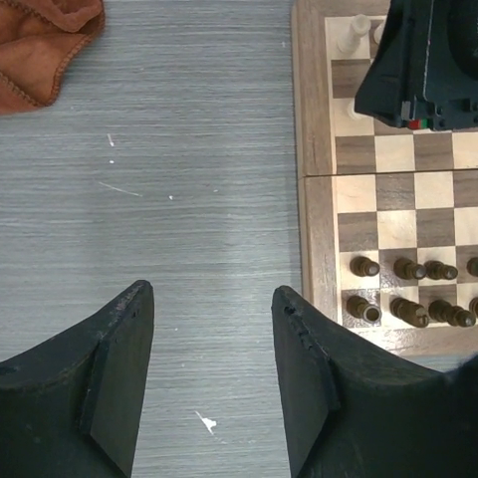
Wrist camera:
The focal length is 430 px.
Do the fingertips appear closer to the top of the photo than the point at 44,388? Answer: Yes.
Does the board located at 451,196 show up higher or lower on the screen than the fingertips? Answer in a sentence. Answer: The board located at 451,196 is higher in the image.
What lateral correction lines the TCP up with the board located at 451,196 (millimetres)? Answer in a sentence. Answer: The left/right gap between the gripper fingers and the board located at 451,196 measures 184 millimetres right.
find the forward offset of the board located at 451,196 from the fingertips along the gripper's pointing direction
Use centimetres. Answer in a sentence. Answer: Along the tool axis, the board located at 451,196 sits beyond the tool tip by 15.8 centimetres.
